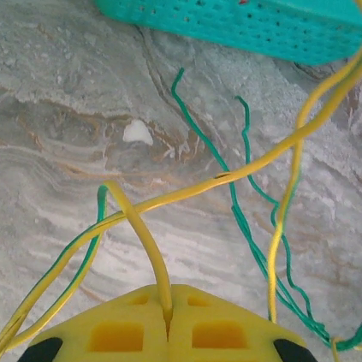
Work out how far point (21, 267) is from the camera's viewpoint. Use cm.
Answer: The depth is 20.0 cm.
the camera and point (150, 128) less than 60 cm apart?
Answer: Yep
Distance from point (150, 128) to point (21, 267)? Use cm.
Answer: Around 12.4 cm.
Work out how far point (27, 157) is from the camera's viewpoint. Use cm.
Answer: Around 21.0 cm.
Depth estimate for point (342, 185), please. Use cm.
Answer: Looks like 28.7 cm.
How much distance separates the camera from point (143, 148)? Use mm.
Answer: The depth is 236 mm.
